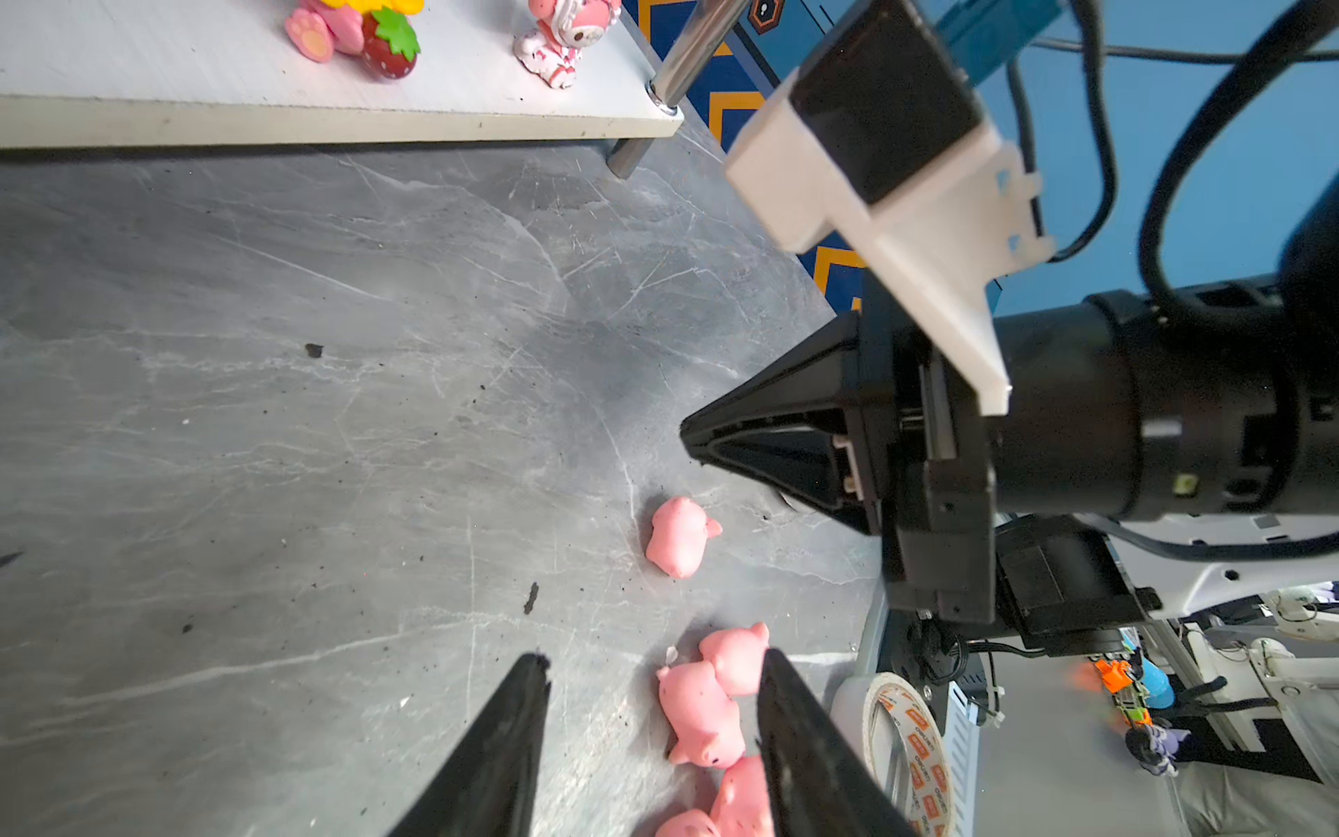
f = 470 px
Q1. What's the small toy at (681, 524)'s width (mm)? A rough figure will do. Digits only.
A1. 34

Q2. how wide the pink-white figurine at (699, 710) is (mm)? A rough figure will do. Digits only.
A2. 33

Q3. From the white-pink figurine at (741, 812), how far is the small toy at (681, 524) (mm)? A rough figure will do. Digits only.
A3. 121

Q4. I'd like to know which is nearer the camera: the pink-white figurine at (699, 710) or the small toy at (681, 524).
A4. pink-white figurine

